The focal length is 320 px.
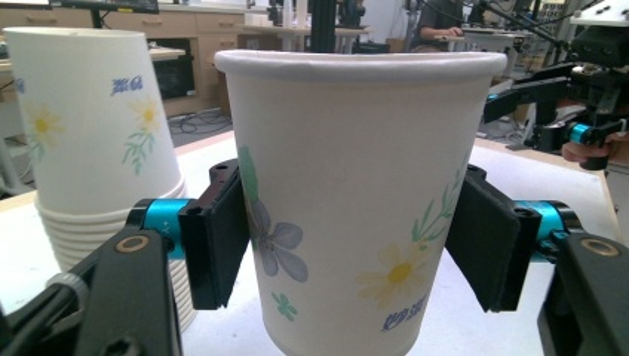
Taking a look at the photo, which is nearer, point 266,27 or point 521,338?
point 521,338

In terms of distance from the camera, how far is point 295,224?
2.84 inches

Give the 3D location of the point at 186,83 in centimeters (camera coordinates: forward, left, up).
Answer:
(269.4, 107.8, 79.0)

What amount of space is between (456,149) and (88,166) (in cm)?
15.1

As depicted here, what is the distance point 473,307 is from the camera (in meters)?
0.24

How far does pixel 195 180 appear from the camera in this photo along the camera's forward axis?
39.7 cm

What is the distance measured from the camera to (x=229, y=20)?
9.024 ft

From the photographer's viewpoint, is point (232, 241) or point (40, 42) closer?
point (232, 241)

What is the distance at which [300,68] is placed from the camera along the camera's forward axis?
0.06 metres

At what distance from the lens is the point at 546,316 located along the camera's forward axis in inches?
2.79

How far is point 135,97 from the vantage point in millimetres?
149

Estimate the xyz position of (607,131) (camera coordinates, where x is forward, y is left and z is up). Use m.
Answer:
(0.255, -0.234, 0.037)

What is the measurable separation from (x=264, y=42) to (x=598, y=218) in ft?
8.21

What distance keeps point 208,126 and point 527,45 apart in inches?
81.95

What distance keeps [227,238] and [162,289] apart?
28 millimetres

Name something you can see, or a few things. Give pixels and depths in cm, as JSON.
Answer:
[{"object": "paper cup", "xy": [356, 200], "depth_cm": 6.6}]

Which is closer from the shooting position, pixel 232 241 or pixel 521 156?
pixel 232 241

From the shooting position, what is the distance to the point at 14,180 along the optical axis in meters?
1.38
